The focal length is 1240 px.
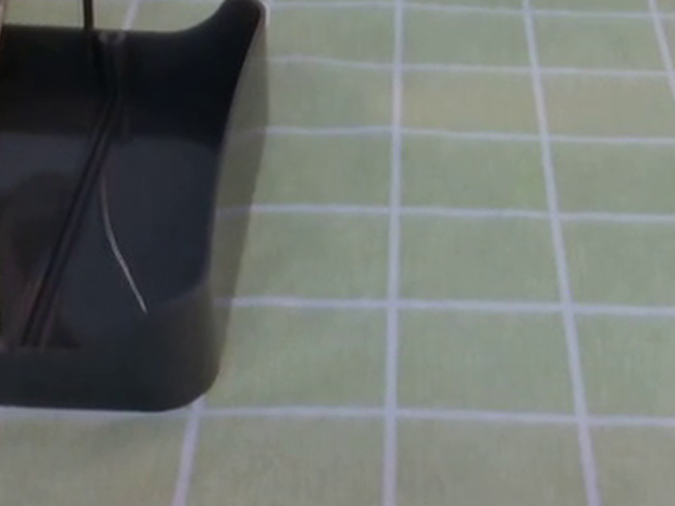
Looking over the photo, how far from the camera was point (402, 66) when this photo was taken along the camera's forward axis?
1.479 feet

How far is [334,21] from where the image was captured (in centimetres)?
47.0

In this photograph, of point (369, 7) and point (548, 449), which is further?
point (369, 7)

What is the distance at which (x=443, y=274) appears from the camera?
37.3 centimetres

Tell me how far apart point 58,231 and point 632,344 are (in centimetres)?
17.3

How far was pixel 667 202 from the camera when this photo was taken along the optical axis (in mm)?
401

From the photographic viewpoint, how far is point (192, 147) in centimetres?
41.3

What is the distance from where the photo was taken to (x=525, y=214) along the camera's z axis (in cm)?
39.4

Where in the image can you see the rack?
(140, 235)

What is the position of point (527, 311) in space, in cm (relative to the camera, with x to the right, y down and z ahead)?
(5.6, 1.7, 36.3)

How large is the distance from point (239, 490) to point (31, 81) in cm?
17.2

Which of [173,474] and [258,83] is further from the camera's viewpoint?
[258,83]

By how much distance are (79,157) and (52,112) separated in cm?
2.2

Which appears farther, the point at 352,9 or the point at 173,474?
the point at 352,9

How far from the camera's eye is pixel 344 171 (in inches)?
16.00

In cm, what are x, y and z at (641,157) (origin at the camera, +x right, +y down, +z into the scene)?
(10.3, -3.3, 41.8)

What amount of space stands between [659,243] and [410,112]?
0.326 ft

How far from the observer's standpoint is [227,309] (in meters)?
0.355
